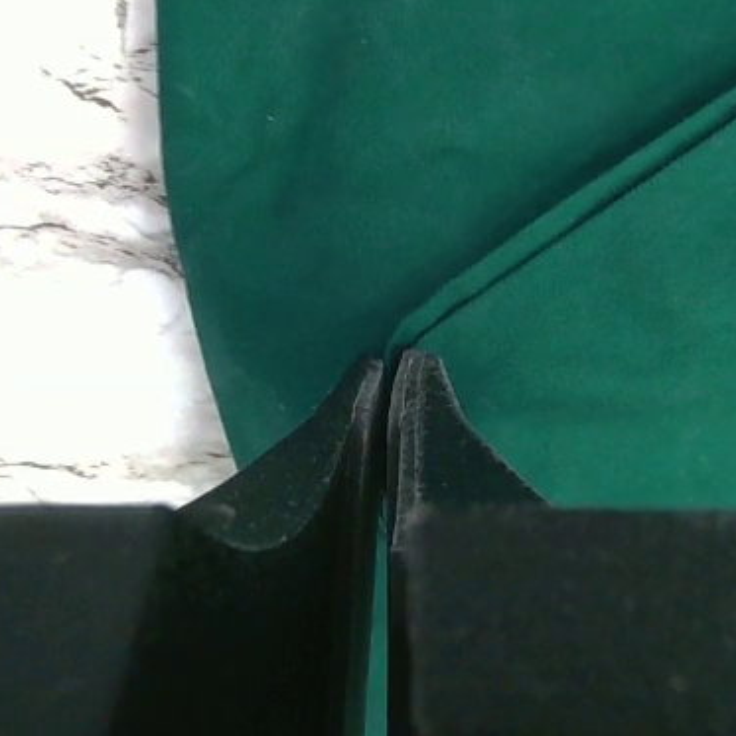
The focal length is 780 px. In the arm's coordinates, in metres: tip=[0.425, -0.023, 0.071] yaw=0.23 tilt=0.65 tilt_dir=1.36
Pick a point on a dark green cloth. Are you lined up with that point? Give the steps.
Dark green cloth: pixel (632, 105)
Spot straight below the gripper: (356, 317)
Offset right in the picture: about 0.072 m
Offset up in the picture: about 0.046 m
Picture right, in the arm's axes = (cos(yaw), sin(yaw)) = (cos(0.23), sin(0.23)) = (0.974, 0.228)
Picture up, in the arm's axes = (-sin(yaw), cos(yaw)) = (-0.228, 0.974)
Move = offset right * picture right + offset up * picture up = 0.072 * (0.974, 0.228) + 0.046 * (-0.228, 0.974) = (0.060, 0.061) m
Goal = tip + move = (0.425, -0.023) + (0.060, 0.061) = (0.485, 0.038) m
Length of the move = sqrt(0.060^2 + 0.061^2) = 0.086 m
Lined up (within 0.02 m)? 0.086 >= 0.02, so no
